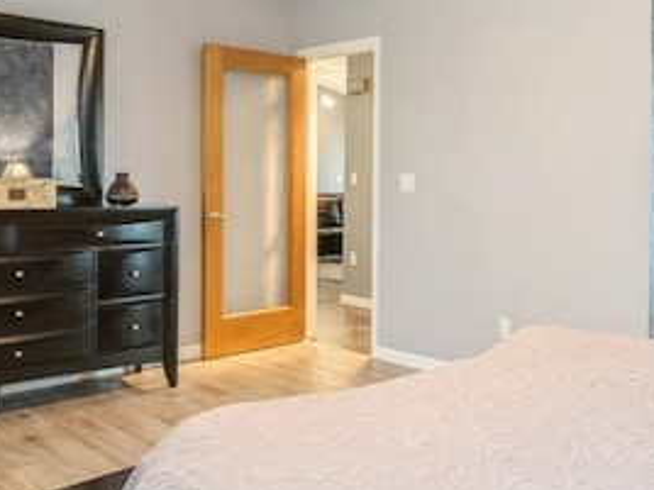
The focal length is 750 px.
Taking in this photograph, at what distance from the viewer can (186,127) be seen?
490cm

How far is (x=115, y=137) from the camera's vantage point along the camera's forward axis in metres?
4.68

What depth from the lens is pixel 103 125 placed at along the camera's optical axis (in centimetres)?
461

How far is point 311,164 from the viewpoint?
537 centimetres

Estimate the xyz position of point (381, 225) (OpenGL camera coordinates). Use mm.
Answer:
(359, 129, -4710)

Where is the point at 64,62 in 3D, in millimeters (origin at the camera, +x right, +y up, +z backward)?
(-1389, 1026, -4458)

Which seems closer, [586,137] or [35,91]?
[586,137]

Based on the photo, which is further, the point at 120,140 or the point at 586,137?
the point at 120,140

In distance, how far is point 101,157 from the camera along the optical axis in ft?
15.1

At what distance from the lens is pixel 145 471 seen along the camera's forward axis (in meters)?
1.48

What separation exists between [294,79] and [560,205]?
7.75 feet

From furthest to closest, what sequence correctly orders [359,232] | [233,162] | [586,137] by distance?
[359,232], [233,162], [586,137]

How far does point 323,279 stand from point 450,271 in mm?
4265

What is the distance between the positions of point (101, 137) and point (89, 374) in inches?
51.3

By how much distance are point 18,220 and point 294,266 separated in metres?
1.90

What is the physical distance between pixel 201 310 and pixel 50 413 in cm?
113

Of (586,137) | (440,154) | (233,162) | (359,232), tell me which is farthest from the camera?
(359,232)

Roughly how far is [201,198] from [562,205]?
2357 mm

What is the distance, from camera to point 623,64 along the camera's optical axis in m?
3.24

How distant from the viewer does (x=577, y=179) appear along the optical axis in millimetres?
3498

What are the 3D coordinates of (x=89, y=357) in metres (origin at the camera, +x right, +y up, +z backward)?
(-1.15, -0.54, -4.27)

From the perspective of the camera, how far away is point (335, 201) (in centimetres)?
997
